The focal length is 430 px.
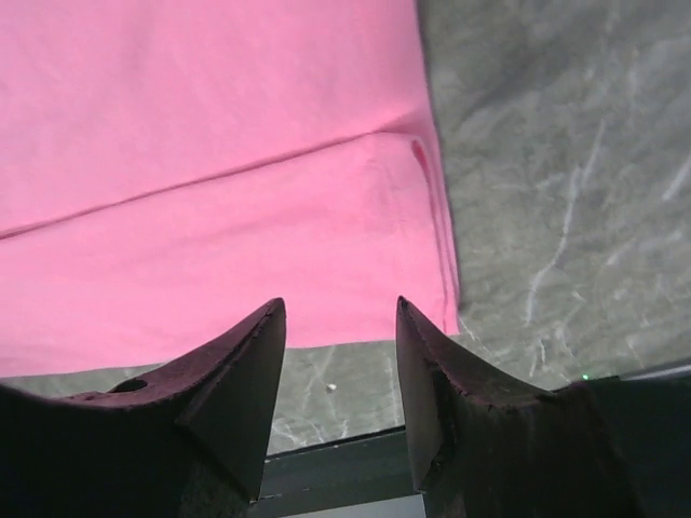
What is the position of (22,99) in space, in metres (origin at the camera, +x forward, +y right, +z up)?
(0.195, -0.154, 0.073)

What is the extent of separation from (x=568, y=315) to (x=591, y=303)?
0.049 ft

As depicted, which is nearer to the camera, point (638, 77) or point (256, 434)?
point (256, 434)

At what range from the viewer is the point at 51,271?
0.868 feet

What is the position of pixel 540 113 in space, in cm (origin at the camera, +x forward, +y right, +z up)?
(18.4, 8.1, 6.2)

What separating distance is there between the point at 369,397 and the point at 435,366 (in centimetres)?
26.0

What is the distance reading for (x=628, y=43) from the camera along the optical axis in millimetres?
164

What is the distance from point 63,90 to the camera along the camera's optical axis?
19.0cm

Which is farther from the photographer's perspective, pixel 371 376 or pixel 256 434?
pixel 371 376

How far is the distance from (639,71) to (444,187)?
0.299 ft

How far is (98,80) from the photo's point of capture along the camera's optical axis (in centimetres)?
18.7

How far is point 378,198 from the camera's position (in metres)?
0.216

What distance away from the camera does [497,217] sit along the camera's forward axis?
219 mm

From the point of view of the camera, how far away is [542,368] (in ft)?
0.968

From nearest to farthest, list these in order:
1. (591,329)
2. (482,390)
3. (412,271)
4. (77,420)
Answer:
(77,420), (482,390), (412,271), (591,329)

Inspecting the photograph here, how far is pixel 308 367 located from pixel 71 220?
178 millimetres

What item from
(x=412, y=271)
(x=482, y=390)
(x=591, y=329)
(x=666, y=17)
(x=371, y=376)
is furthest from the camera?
(x=371, y=376)

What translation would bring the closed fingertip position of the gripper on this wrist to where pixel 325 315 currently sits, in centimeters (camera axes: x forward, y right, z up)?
(12.5, -1.3, -1.9)

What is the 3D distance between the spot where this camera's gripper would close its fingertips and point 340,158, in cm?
8.5

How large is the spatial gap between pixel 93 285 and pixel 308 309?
13.9 centimetres

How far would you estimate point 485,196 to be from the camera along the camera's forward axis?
8.35 inches

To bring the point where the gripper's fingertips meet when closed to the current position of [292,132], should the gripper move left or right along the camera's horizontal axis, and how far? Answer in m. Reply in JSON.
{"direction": "left", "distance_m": 0.024}

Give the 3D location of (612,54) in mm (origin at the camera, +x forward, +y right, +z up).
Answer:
(167, 103, 81)

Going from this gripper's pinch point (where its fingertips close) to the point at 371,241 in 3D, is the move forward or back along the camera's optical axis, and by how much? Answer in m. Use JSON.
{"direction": "forward", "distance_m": 0.084}

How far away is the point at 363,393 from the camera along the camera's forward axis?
12.92 inches

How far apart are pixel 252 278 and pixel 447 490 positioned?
7.99 inches

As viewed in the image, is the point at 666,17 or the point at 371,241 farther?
the point at 371,241
